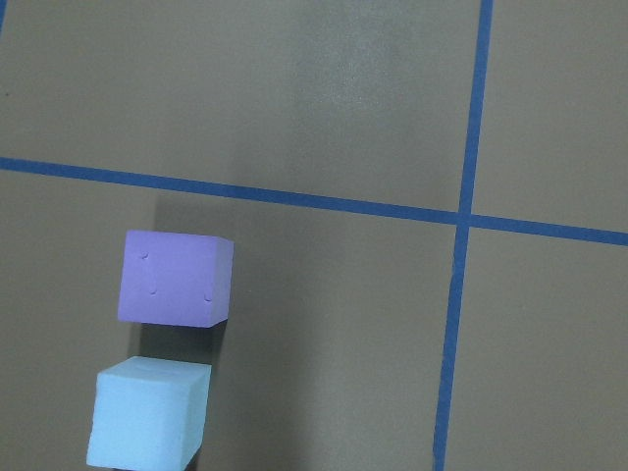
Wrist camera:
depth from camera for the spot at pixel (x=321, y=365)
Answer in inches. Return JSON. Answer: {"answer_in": 13.8}
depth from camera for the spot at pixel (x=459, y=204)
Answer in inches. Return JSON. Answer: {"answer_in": 14.2}
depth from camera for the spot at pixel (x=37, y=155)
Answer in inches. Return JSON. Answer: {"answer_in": 14.4}
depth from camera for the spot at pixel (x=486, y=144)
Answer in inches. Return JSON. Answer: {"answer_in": 14.3}
